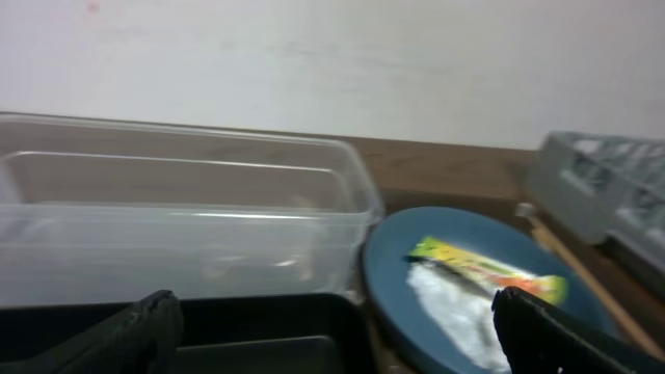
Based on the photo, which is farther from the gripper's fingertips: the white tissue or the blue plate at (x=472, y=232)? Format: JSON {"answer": "blue plate"}
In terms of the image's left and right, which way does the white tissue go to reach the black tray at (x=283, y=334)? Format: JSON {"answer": "left"}
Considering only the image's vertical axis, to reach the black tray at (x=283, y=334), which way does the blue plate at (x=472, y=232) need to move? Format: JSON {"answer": "down"}
